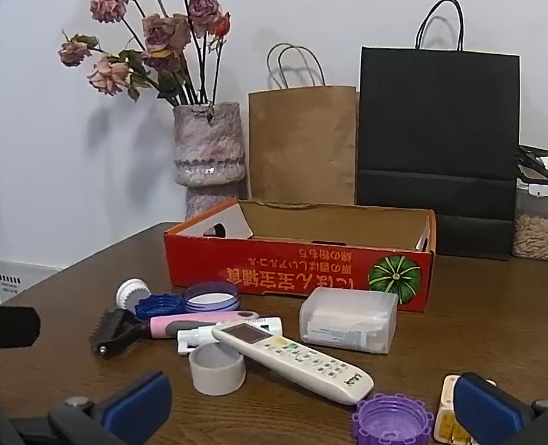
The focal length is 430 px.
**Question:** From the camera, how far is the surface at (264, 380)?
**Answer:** It's 347 mm away.

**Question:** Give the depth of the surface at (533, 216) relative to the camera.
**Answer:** Its depth is about 611 mm.

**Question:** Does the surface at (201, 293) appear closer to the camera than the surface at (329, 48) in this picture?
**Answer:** Yes.

